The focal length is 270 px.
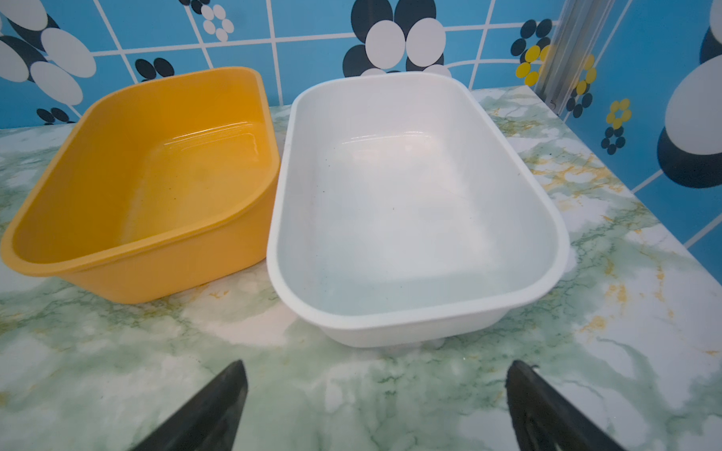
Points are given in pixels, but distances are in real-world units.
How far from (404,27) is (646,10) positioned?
26.3cm

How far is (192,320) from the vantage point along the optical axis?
190 millimetres

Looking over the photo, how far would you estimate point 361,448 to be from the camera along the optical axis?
0.458 ft

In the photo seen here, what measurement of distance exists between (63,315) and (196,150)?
0.617 feet

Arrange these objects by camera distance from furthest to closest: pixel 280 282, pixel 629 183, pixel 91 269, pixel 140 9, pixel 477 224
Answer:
1. pixel 140 9
2. pixel 629 183
3. pixel 477 224
4. pixel 91 269
5. pixel 280 282

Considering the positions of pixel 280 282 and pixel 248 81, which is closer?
pixel 280 282

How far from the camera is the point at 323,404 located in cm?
15.3

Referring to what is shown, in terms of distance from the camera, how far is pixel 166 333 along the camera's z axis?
0.186m

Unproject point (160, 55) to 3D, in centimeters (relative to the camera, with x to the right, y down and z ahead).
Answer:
(-26.4, -21.1, 36.5)

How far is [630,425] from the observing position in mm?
134

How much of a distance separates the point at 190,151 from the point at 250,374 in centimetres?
26.5

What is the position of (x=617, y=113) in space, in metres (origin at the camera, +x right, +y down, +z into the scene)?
(0.310, -0.127, 0.307)

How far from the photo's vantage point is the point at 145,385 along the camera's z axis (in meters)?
0.167

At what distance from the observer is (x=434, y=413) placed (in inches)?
5.76

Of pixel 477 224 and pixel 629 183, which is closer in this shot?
pixel 477 224

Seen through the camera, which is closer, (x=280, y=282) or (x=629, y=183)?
(x=280, y=282)

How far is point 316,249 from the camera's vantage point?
22.2 centimetres

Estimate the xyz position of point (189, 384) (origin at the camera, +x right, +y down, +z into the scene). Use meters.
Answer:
(-0.101, 0.089, 0.164)

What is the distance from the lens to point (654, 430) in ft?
0.432

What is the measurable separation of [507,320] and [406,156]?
185 mm

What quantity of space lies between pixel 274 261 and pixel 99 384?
13.9 centimetres

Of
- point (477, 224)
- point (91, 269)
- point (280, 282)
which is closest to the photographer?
point (280, 282)

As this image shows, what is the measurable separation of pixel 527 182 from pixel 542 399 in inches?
4.98
